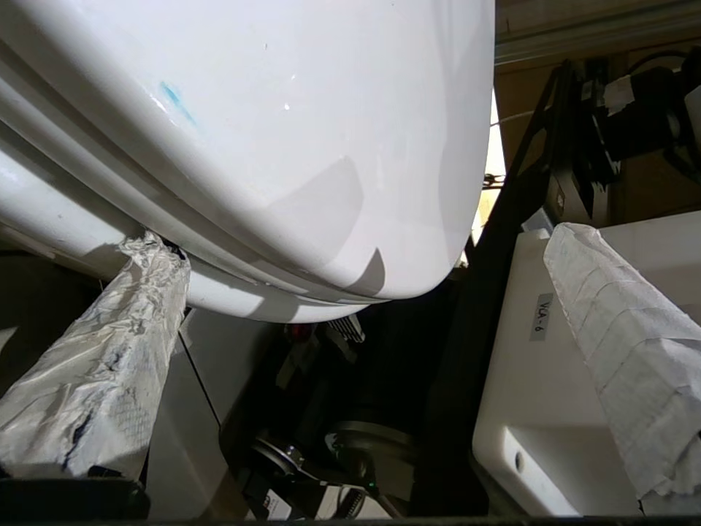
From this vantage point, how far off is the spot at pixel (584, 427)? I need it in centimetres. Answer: ~26 cm
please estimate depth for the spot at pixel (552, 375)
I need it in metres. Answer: ~0.29 m
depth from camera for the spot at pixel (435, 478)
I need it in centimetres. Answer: ~30 cm
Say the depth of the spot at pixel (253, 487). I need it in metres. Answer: ~0.41 m
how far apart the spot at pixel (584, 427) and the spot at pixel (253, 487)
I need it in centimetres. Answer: ~28 cm
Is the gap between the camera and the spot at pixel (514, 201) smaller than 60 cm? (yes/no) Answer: Yes
